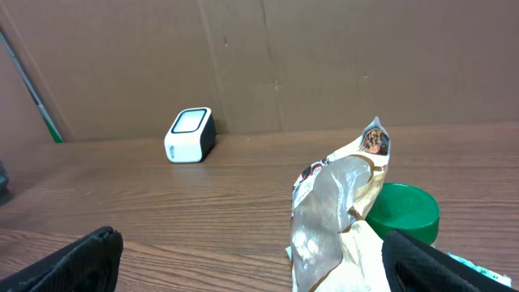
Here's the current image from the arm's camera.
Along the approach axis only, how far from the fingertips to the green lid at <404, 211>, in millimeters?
117 mm along the approach axis.
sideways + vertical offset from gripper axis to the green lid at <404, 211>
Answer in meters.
Shift 0.131 m to the right and 0.080 m down.
